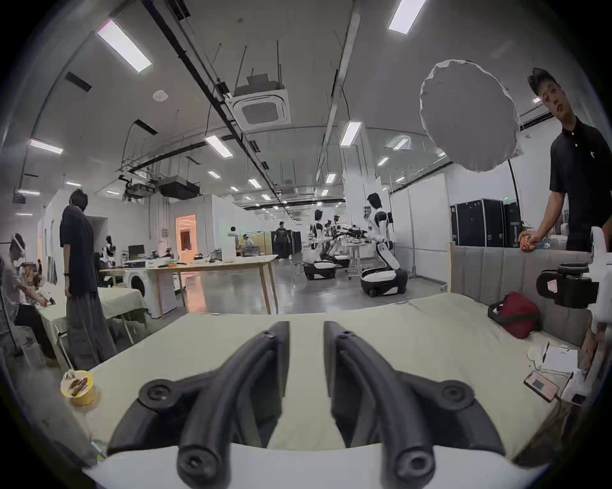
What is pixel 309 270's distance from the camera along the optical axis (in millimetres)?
3884

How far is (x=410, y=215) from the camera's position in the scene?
3187 mm

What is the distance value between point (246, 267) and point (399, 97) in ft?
20.713

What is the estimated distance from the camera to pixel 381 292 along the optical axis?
7.976ft

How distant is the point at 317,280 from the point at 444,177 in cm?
319.3

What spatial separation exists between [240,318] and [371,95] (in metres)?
6.287

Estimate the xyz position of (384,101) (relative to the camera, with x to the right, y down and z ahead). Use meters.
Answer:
(2.500, -4.575, 4.218)

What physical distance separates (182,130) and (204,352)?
6.847 meters

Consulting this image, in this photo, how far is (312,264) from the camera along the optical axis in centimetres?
391.2

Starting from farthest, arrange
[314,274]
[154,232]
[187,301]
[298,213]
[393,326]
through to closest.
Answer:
1. [298,213]
2. [154,232]
3. [314,274]
4. [187,301]
5. [393,326]

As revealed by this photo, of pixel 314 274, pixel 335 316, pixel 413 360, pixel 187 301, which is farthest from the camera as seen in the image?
pixel 314 274

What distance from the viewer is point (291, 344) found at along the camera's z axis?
30.15 inches

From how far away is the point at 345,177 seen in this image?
5970 mm

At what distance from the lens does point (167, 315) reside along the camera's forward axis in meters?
2.014

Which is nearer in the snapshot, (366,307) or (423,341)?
(423,341)

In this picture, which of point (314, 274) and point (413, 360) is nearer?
point (413, 360)

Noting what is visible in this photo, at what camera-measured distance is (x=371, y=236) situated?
238.4 cm

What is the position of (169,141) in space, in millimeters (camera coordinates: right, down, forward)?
(-4998, -3810, 4673)

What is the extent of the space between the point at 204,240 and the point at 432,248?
7.307 meters

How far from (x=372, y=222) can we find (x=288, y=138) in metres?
5.722

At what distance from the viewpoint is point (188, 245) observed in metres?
6.648

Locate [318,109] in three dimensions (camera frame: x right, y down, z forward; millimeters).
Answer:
(397, -4365, 4782)

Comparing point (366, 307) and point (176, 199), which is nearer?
point (366, 307)
